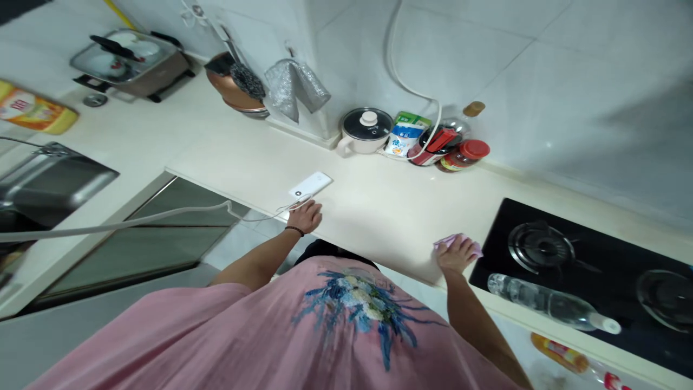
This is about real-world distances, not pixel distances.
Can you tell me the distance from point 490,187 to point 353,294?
0.718 metres

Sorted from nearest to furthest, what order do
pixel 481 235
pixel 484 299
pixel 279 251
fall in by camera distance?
pixel 279 251, pixel 484 299, pixel 481 235

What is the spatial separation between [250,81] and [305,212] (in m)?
0.489

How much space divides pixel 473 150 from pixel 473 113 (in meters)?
0.174

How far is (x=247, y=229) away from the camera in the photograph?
142.9cm

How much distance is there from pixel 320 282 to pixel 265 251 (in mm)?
186

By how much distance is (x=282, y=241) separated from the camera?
43.2 cm

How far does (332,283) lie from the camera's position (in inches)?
8.74

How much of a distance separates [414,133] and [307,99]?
382mm

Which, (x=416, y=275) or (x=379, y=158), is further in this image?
(x=379, y=158)

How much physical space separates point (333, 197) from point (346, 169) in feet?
0.492

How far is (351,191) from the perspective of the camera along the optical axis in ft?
2.115

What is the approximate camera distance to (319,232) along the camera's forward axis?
580mm

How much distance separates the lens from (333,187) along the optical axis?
0.639 metres

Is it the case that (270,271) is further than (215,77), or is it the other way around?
(215,77)

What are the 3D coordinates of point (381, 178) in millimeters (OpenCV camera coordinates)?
(137, -78, 669)

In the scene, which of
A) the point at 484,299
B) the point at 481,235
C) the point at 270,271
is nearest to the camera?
the point at 270,271

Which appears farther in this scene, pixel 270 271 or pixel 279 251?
pixel 279 251

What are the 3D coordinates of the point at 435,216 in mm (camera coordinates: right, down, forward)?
(332, 110, 644)

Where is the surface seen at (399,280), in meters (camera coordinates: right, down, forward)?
(0.422, 0.921, 1.378)

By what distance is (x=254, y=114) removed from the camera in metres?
0.703

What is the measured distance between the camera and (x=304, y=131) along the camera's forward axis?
25.11 inches

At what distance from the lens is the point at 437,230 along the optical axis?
617mm
